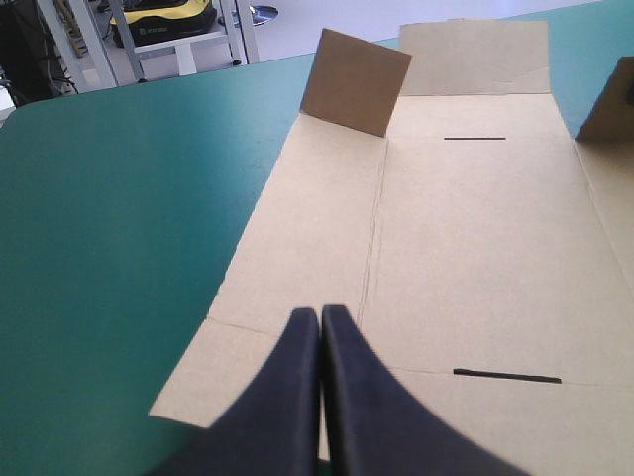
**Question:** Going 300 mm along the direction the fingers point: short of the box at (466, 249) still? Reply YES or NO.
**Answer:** NO

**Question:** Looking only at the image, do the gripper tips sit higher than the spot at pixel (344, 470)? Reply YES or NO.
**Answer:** YES

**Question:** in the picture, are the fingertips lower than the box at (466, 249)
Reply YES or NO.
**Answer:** YES

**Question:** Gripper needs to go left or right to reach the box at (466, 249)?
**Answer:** right

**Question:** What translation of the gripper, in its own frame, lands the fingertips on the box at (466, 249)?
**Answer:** 106 mm right, 72 mm down, 207 mm forward

